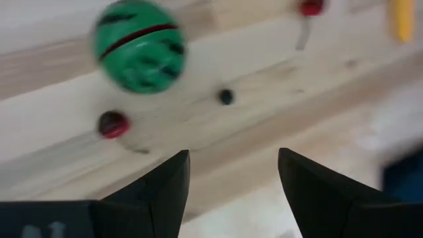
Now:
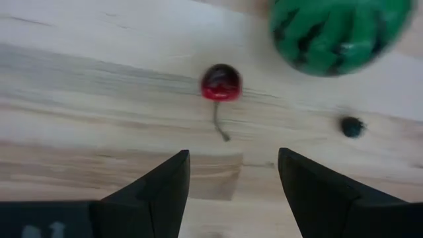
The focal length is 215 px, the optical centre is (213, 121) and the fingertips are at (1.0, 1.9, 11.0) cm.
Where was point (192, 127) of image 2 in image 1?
[116, 158]
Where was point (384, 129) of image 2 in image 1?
[255, 82]
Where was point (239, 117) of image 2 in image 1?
[145, 134]
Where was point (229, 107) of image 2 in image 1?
[133, 132]
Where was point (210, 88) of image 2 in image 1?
[107, 131]
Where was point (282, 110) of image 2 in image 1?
[172, 112]
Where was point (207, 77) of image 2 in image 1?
[100, 126]
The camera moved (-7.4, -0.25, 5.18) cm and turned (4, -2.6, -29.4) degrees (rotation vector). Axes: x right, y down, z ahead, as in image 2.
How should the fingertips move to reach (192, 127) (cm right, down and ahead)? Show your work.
Match in image 1: (116, 158)
Lens distortion: small
Corrected for the turn = (116, 158) rotated by (-4, 2.6, 29.4) degrees = (117, 123)
Parallax in x = 117 − 192 = -75 px
Pixels from centre = 117 − 213 = -96 px
Depth = (focal length × move right − pixels from centre × move ahead) / parallax = (215 × (-7.4) − (-96) × 5.18) / (-75) = (-1591 − (-497.28)) / (-75) = -1093.72 / (-75) = 14.6 cm
Right of the camera = (x − centre x) × depth / focal length = (192 − 213) × 14.6 / 215 = -1.4 cm
Down from the camera = (y − centre y) × depth / focal length = (127 − 121) × 14.6 / 215 = 0.4 cm
Offset = (right, down, depth) − fingertips = (-1.4, 0.4, 14.6) − (1.0, 1.9, 11.0) = (-2.4, -1.5, 3.6) cm
Between the fingers? no
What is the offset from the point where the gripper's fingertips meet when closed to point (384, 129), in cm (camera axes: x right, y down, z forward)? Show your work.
Match in image 1: (255, 82)
Lens distortion: small
Corrected for the turn = (255, 82) rotated by (-4, 2.6, 29.4) degrees = (275, 124)
Parallax in x = 275 − 384 = -109 px
Pixels from centre = 275 − 213 = 62 px
Depth = (focal length × move right − pixels from centre × move ahead) / parallax = (215 × (-7.4) − 62 × 5.18) / (-109) = (-1591 − 321.16) / (-109) = -1912.16 / (-109) = 17.5 cm
Right of the camera ≈ 14.1 cm
Down from the camera ≈ 0.7 cm
Offset = (right, down, depth) − fingertips = (14.1, 0.7, 17.5) − (1.0, 1.9, 11.0) = (13.1, -1.2, 6.5) cm
Between the fingers? no
